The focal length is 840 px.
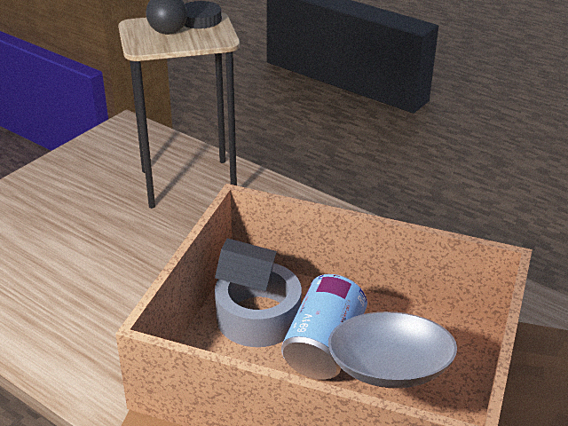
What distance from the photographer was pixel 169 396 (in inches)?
36.41

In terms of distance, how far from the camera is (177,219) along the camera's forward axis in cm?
125.9

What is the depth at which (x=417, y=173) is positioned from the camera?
8.330 feet

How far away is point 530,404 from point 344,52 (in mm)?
2048

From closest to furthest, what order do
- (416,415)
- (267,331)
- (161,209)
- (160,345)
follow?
(416,415), (160,345), (267,331), (161,209)

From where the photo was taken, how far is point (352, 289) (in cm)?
101.2

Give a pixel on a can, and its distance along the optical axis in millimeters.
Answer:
[319, 324], 967 millimeters

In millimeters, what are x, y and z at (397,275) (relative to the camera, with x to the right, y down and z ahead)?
(147, 81, 1096)

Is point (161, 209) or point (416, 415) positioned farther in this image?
point (161, 209)

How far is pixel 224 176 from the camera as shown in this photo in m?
1.353

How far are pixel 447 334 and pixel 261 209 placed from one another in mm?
304

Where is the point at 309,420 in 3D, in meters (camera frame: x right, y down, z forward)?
(0.026, 0.213, 0.866)

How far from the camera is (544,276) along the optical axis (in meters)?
2.164

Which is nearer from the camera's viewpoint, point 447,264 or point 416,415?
point 416,415

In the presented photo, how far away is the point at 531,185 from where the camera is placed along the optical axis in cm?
249.5

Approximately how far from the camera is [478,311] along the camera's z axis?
108.3cm

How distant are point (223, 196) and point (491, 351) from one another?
1.282ft

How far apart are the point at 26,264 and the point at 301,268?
1.259 feet
